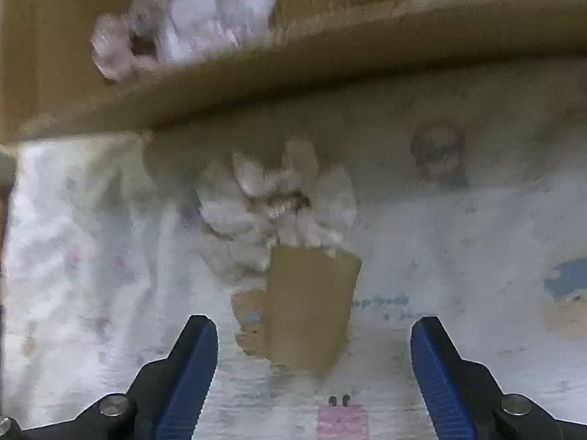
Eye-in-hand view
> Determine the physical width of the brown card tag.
Around 0.033m
